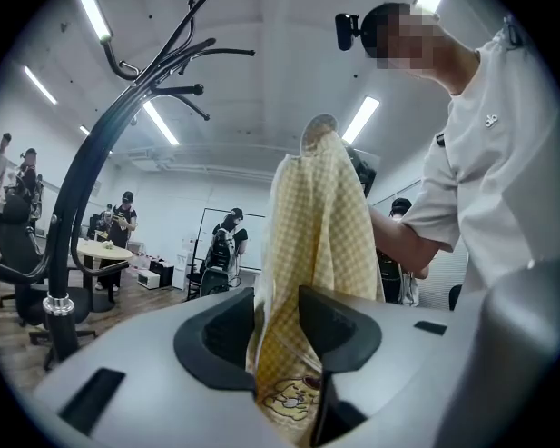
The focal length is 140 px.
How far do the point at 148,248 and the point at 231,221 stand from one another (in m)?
2.942

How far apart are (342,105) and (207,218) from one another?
3.252 meters

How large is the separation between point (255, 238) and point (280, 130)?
2471mm

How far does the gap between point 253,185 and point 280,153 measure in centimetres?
106.0

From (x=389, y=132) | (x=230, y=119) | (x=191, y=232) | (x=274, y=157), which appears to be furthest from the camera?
(x=274, y=157)

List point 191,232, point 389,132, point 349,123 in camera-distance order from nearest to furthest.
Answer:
1. point 349,123
2. point 389,132
3. point 191,232

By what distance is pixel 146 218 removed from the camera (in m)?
2.787

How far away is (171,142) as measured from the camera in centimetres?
194.8

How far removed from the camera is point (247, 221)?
2.272 m

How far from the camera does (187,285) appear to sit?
2481 millimetres

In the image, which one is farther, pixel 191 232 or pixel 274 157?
pixel 274 157

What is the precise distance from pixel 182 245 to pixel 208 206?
1.100m

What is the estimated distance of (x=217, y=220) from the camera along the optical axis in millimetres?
2224

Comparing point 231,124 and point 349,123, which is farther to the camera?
point 231,124

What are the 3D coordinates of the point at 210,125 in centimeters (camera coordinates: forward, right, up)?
(253.4, -158.9, 226.3)

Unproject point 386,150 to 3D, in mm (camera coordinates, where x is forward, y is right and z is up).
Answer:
(2301, 2264, 1549)

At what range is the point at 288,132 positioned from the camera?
2.803 metres

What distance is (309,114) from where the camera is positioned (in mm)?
2311

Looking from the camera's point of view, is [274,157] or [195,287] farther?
[274,157]

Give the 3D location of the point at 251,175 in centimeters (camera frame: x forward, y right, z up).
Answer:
(289.8, -61.8, 106.7)

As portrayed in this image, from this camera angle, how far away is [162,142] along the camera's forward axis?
100.06 inches

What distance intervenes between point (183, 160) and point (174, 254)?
249.9 centimetres

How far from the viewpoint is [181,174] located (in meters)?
3.235
